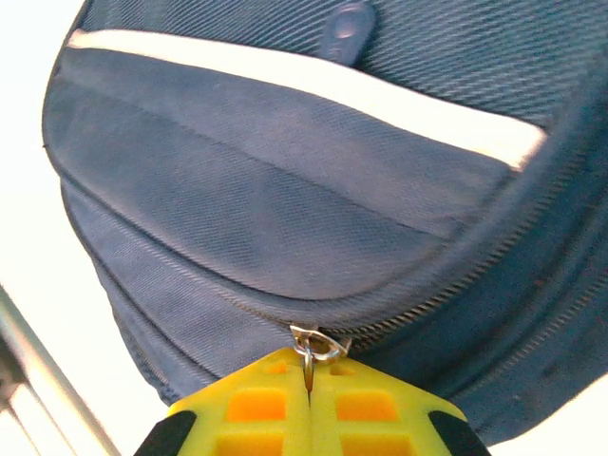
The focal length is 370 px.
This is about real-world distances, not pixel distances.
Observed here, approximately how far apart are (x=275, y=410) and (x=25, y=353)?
14.20 inches

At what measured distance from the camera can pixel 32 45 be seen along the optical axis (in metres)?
0.366

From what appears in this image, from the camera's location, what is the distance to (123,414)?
0.924 ft

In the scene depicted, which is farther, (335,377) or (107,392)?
(107,392)

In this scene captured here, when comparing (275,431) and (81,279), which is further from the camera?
(81,279)

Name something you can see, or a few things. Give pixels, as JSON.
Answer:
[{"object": "zip track", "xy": [427, 304]}]

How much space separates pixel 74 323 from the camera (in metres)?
0.310

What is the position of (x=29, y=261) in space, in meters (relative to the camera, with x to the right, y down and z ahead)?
(-0.253, 0.027, 0.338)

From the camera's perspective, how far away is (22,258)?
0.342 metres

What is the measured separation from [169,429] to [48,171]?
0.369 m

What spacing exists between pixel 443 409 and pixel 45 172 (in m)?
0.398

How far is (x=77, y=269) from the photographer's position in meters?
0.316

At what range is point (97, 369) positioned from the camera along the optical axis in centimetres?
29.6

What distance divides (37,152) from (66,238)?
0.097 metres

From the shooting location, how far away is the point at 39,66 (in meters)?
0.362

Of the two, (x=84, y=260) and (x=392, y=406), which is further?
(x=84, y=260)

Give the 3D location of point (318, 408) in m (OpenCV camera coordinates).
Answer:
(0.002, 0.030, 0.063)

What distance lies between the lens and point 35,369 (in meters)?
0.320
